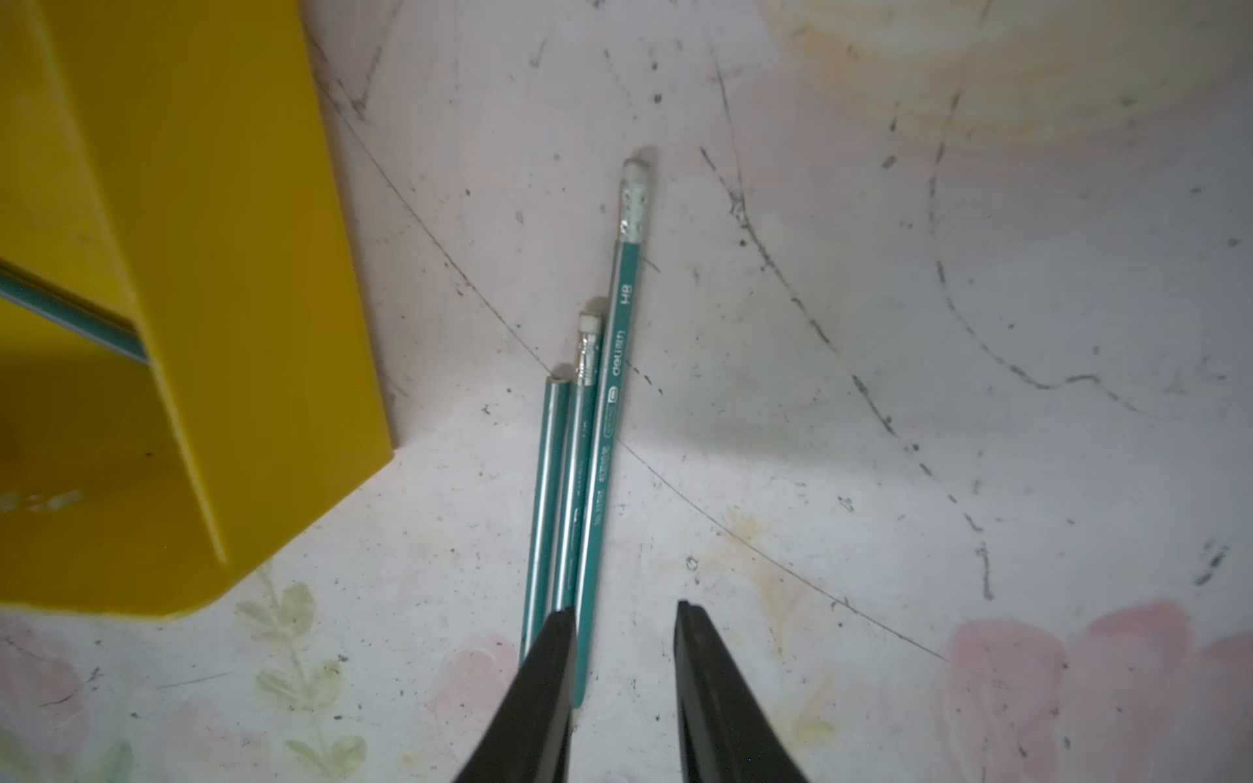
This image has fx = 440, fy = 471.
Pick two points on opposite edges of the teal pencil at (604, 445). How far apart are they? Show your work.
Real size ≈ 17.4 cm
Opposite edges: (574, 704), (638, 159)
Apparent size = √((638 - 574)² + (704 - 159)²) = 549 px
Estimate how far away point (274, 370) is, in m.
0.101
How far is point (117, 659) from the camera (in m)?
0.188
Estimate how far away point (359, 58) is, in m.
0.122
